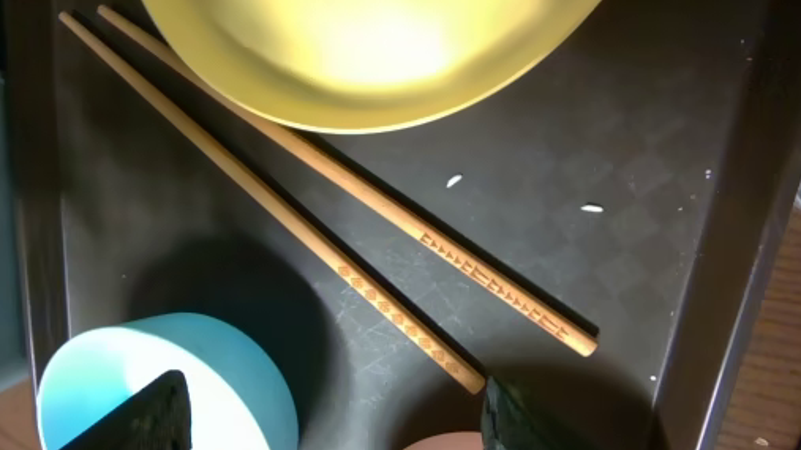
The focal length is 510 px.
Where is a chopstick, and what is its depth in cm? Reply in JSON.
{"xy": [558, 326], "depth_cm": 18.4}
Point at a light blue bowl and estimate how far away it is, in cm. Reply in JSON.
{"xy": [111, 359], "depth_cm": 24.6}
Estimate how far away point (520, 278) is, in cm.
18.9
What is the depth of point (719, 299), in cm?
16.7
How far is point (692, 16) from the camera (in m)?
0.15
